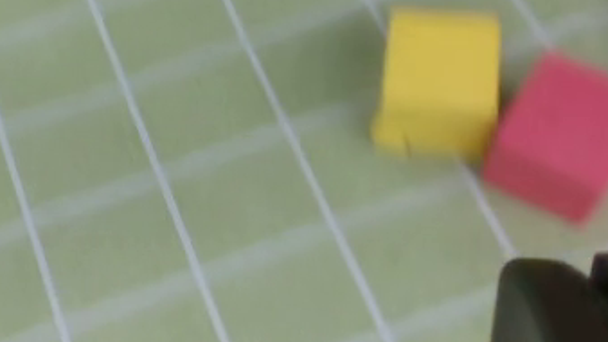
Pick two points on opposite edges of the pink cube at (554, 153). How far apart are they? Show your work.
Actual span ≈ 5.0 cm
Edges: (531, 203), (596, 68)
Span in the image = √((596 - 531)² + (203 - 68)²) = 150 px
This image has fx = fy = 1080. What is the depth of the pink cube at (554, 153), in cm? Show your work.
Depth = focal length × actual span / span in the image = 1080 × 5.0 / 150 = 36.0 cm
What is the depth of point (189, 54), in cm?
42.7
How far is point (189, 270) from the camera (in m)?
0.382
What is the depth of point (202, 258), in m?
0.384
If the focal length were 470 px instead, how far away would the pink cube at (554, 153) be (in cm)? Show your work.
Depth = focal length × actual span / span in the image = 470 × 5.0 / 150 = 15.7 cm
